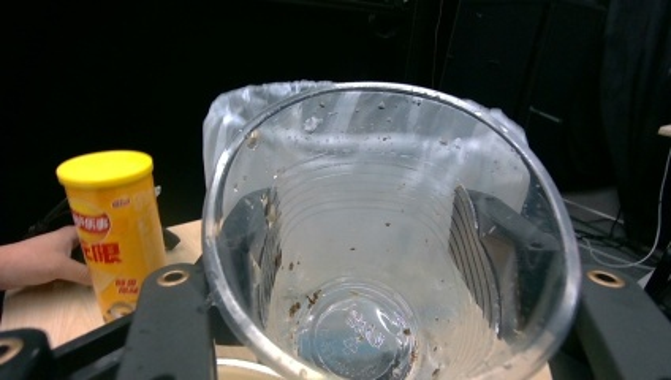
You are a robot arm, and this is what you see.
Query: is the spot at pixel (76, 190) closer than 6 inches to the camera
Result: no
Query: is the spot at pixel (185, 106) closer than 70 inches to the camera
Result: yes
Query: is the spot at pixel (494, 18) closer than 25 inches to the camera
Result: no
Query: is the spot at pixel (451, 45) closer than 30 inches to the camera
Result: no
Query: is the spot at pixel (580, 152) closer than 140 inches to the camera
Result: yes
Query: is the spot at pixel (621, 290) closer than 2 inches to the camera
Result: no
